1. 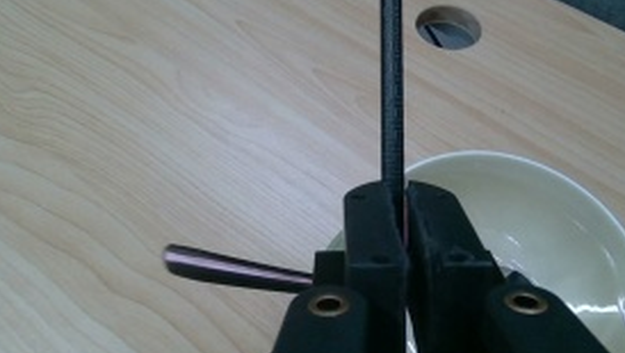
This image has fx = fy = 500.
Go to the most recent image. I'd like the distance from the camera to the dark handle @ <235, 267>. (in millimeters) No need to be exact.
151 millimeters
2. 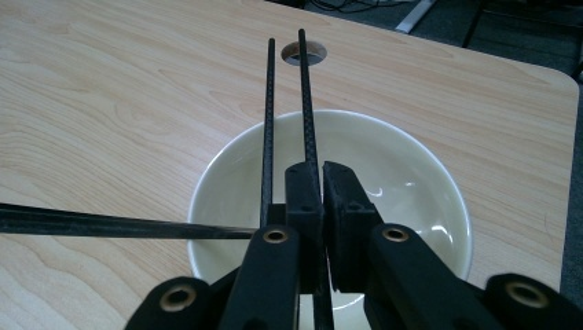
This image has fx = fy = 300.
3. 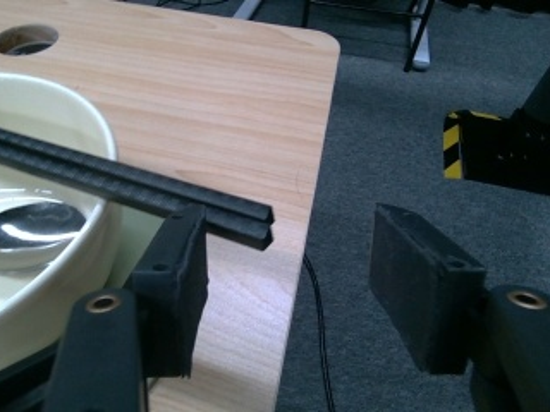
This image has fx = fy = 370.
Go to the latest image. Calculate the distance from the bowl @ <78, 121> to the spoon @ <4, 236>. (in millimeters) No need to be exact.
55 millimeters
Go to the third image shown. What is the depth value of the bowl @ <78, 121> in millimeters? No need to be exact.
145 millimeters
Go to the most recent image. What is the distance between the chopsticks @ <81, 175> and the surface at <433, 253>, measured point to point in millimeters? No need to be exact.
104 millimeters
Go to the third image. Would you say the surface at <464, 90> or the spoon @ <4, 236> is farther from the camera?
The surface at <464, 90>
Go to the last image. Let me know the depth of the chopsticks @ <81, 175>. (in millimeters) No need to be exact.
117 millimeters
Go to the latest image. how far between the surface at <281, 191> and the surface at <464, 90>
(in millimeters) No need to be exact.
1476 millimeters
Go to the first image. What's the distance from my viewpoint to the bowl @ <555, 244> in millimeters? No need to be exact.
223 millimeters
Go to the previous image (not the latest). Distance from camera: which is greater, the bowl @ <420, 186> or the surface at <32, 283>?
The surface at <32, 283>
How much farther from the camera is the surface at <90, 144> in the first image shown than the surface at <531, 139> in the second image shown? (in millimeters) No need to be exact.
78 millimeters
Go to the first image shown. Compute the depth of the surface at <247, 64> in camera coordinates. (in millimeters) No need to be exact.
350 millimeters
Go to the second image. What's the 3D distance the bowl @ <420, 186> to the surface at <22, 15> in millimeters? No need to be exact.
559 millimeters
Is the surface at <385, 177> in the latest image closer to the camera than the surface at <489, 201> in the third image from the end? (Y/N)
N
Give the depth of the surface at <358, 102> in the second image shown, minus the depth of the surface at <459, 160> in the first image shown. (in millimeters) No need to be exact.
56 millimeters
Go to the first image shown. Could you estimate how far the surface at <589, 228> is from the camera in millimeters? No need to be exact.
206 millimeters
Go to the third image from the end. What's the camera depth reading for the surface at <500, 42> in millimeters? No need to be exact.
360 millimeters
